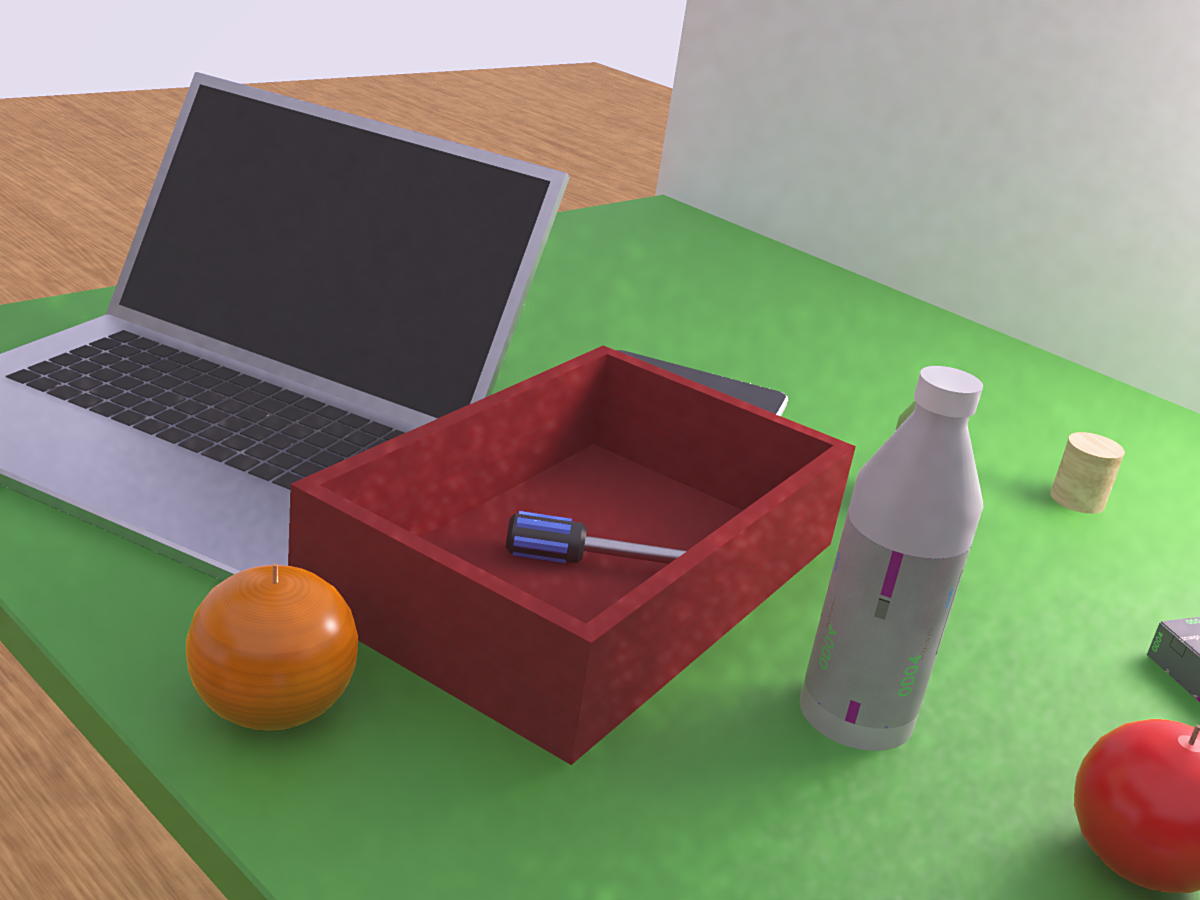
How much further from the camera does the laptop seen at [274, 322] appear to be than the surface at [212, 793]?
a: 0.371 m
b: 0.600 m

a

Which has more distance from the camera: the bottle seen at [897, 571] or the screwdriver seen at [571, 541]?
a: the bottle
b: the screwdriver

b

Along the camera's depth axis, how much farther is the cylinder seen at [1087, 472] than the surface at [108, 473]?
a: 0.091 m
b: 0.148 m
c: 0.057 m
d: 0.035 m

b

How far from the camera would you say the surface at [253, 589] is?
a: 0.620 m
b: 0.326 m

a

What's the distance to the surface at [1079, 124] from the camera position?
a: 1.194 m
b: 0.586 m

a

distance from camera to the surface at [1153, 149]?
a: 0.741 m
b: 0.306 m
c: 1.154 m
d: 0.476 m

c

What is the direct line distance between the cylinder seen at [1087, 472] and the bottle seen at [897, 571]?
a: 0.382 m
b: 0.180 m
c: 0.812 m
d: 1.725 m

a

